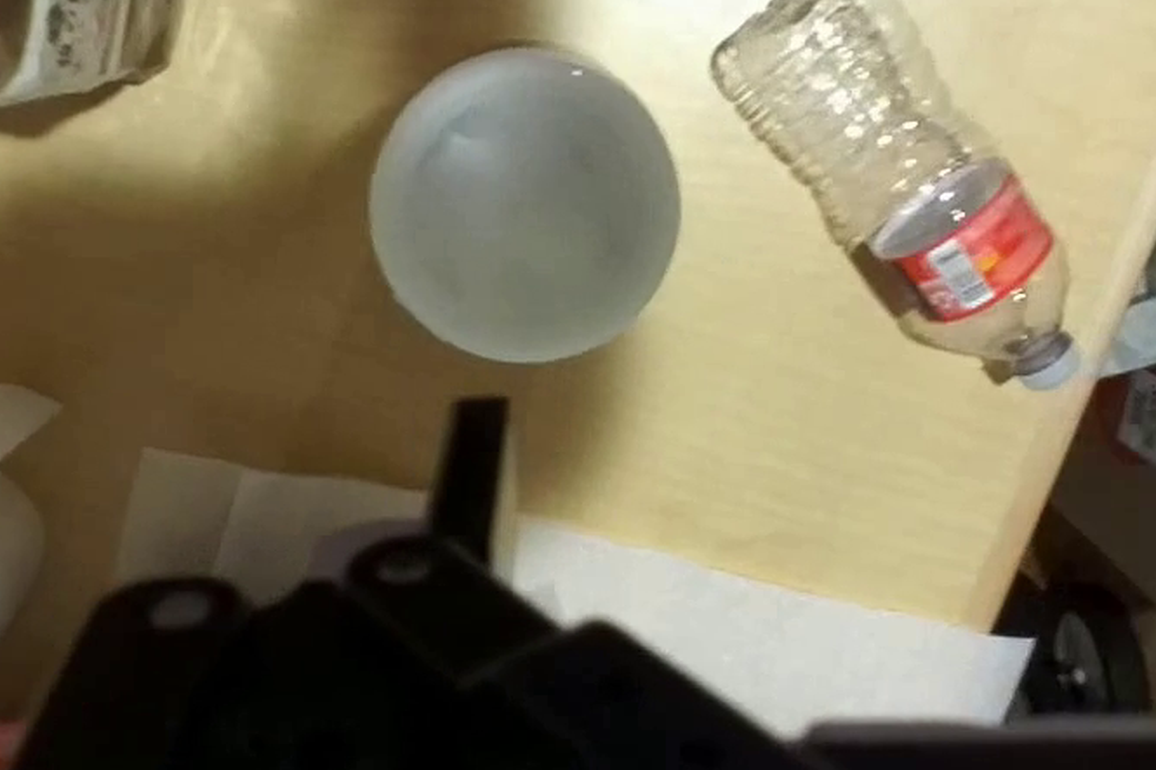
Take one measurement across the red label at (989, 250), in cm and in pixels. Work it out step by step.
Real span ≈ 6.0 cm
Opposite edges: (923, 300), (1039, 214)
Span in pixels = √((1039 − 923)² + (300 − 214)²) = 144 px
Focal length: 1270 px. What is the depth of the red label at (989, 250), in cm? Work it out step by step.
Depth = focal length × real span / span in pixels = 1270 × 6.0 / 144 = 52.9 cm
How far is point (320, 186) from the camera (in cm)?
54.7
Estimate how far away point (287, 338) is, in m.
0.562
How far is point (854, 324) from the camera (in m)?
0.582
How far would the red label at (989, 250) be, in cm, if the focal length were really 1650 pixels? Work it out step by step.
Depth = focal length × real span / span in pixels = 1650 × 6.0 / 144 = 68.8 cm
